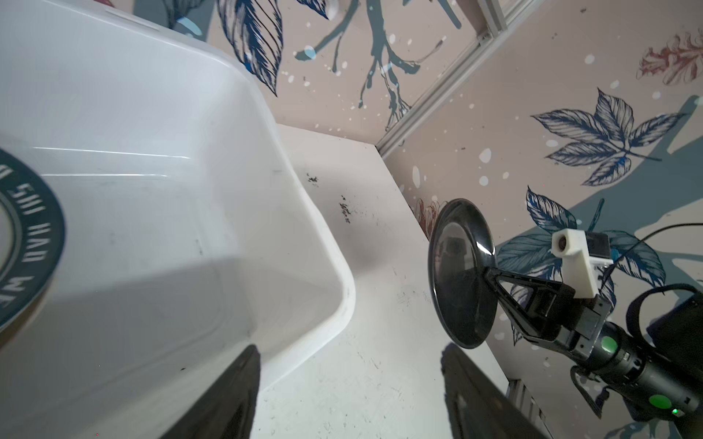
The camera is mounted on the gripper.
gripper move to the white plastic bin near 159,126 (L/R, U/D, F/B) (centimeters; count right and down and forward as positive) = [-22.7, -4.3, 25.4]
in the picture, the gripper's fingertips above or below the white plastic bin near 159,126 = below
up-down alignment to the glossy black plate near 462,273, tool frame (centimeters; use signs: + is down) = 10.3
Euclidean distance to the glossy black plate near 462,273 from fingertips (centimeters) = 24.2
